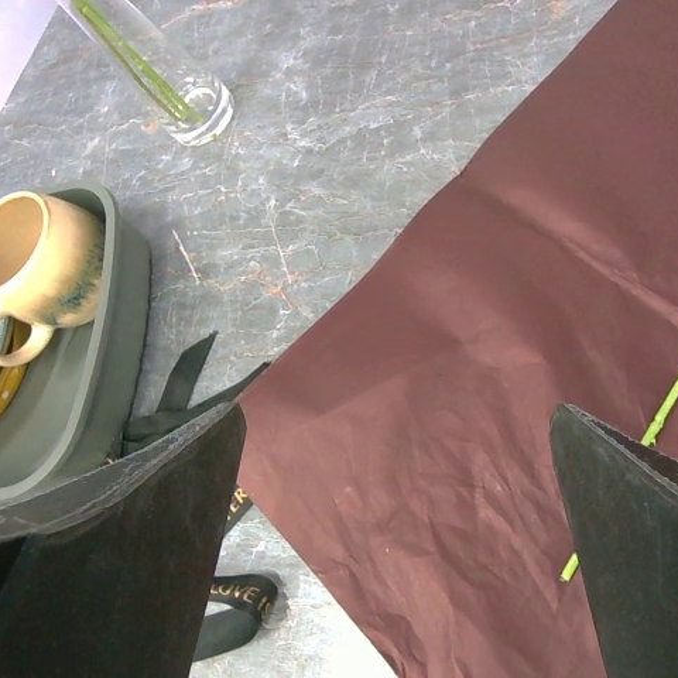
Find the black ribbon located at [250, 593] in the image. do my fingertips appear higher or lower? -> higher
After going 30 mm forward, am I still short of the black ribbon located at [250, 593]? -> no
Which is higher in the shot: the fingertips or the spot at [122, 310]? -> the spot at [122, 310]
